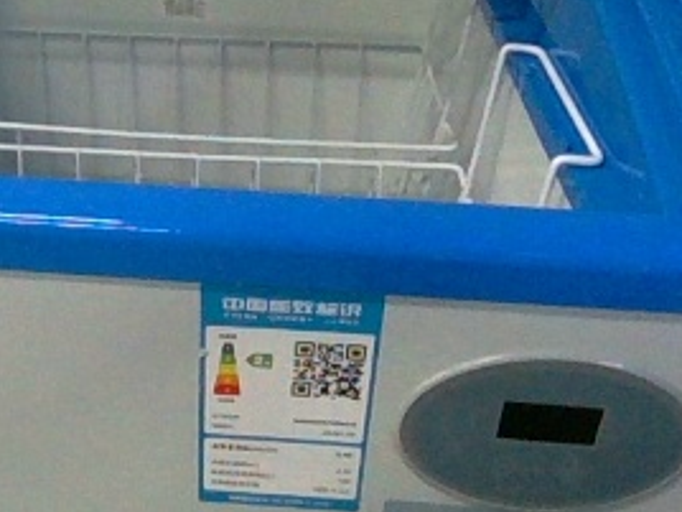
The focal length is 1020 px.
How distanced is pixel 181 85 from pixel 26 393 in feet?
1.748

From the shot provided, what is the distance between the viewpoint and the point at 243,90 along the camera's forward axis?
2.858 ft

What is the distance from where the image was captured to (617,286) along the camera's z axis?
1.150 feet

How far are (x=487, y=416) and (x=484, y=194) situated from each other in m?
0.249

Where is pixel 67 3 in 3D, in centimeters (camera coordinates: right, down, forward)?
(-22.9, -21.2, 82.7)

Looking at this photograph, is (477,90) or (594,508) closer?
(594,508)

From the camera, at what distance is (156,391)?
0.373 meters

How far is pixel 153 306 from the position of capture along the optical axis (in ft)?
1.160

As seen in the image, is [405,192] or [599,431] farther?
[405,192]

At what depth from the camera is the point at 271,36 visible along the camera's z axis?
84.9cm

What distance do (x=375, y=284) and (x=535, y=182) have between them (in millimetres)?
174

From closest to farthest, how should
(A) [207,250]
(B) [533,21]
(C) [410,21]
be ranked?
1. (A) [207,250]
2. (B) [533,21]
3. (C) [410,21]

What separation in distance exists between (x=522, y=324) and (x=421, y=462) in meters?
0.069

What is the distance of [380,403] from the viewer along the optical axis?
37.6cm

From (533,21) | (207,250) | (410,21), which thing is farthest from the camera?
(410,21)

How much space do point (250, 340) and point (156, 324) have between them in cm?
3.4

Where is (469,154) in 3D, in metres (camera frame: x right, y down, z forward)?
(0.077, -0.063, 0.643)

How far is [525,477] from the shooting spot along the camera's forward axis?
1.291 feet

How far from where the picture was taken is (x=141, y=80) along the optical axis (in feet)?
2.832

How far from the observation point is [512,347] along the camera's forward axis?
36.4cm

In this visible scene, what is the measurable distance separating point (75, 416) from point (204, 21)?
0.530 meters

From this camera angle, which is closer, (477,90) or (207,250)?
(207,250)

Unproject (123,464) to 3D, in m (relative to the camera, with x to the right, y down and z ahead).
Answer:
(-0.085, 0.082, 0.391)
